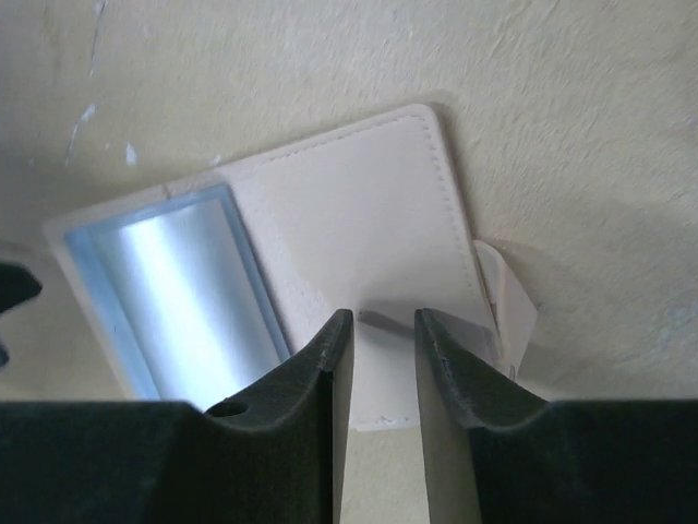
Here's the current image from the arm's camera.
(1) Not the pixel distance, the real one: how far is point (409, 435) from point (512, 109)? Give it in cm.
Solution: ~11.8 cm
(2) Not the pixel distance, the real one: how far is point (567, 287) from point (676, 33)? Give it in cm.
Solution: ~6.8 cm
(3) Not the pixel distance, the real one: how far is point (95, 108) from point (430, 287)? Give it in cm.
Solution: ~13.7 cm
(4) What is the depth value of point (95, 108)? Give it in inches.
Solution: ~7.1 in
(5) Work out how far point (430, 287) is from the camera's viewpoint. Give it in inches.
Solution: ~5.8 in
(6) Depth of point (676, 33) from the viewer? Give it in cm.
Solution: ~10.2 cm
